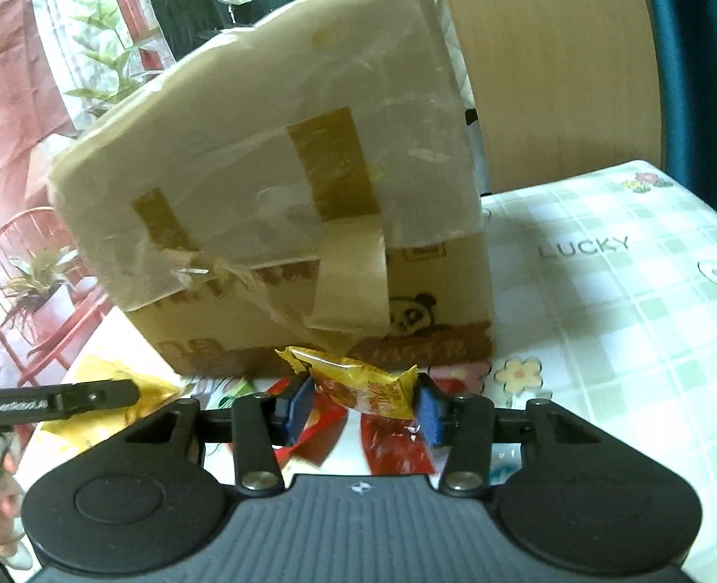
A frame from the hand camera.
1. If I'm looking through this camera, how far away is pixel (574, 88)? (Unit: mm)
378 mm
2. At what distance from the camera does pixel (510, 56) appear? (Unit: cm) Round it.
40 cm
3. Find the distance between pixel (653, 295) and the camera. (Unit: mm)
194 mm
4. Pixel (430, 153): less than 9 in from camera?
yes
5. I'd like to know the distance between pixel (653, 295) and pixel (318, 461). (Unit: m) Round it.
0.27 m
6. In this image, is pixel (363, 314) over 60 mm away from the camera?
yes
